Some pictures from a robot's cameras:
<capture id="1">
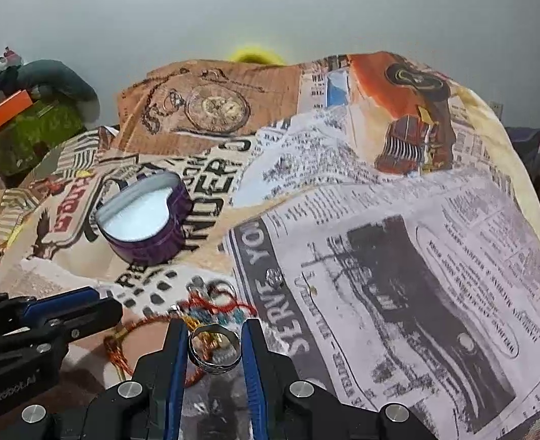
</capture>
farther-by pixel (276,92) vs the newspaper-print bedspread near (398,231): 43 cm
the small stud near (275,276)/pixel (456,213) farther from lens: Pixel (456,213)
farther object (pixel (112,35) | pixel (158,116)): Pixel (112,35)
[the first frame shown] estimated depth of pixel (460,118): 48 cm
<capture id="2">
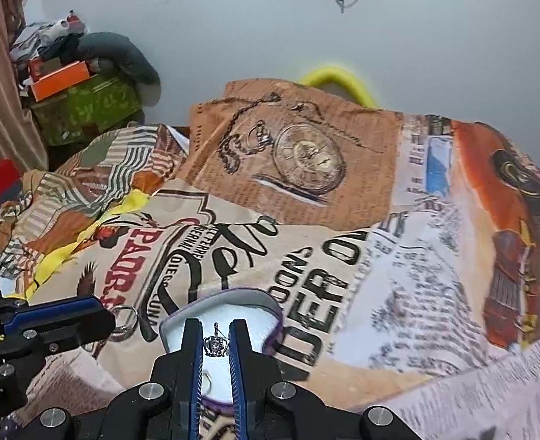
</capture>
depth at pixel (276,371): 9 cm
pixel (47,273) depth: 38 cm
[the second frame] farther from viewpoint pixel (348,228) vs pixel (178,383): Pixel (348,228)
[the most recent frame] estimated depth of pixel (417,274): 30 cm
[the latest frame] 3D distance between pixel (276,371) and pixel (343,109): 63 cm
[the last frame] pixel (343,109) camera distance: 63 cm
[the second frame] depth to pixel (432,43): 97 cm
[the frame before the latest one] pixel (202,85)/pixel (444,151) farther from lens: Pixel (202,85)
